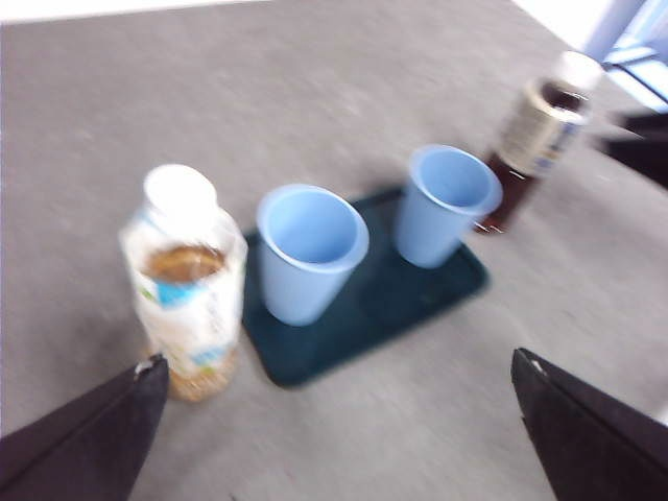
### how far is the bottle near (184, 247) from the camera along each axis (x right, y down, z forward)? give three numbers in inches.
-3.4, -0.1, 10.2

